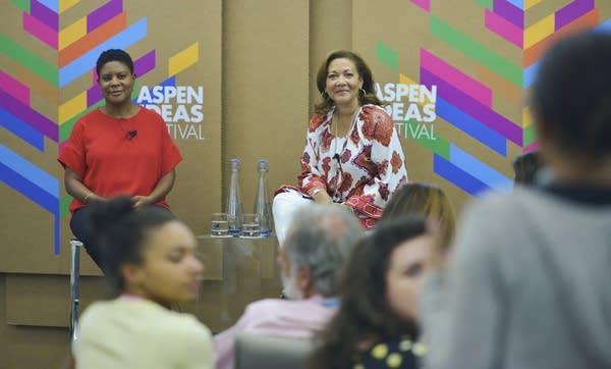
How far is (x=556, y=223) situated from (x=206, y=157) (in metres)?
7.87

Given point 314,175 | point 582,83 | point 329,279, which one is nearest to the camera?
point 582,83

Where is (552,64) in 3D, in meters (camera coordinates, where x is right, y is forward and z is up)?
(0.31, 2.56, 0.15)

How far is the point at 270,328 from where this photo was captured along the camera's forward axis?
442 centimetres

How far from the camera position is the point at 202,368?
4.00 metres

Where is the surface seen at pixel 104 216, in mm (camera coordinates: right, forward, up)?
(-448, 4582, -71)

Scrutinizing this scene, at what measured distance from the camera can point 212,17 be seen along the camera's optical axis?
33.9 feet

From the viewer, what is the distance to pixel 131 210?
4.63 metres

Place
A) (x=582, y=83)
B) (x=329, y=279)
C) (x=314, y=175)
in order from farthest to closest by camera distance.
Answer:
1. (x=314, y=175)
2. (x=329, y=279)
3. (x=582, y=83)

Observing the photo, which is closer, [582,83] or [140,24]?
[582,83]

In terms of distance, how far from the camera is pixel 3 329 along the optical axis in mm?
11081

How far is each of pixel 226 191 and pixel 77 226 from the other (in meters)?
1.16

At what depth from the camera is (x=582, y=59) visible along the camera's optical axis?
254 cm

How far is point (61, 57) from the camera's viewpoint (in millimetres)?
10670

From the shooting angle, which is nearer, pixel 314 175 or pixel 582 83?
pixel 582 83

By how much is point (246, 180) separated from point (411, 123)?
3.11 feet

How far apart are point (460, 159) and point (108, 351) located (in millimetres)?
6270

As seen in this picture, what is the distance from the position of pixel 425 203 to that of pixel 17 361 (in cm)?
554

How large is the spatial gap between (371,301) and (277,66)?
6609mm

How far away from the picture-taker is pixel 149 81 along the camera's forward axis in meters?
10.5

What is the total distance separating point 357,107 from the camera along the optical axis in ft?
31.8

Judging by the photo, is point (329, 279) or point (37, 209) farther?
point (37, 209)

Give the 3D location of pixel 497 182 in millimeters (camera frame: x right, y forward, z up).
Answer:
(949, 10173, 8)
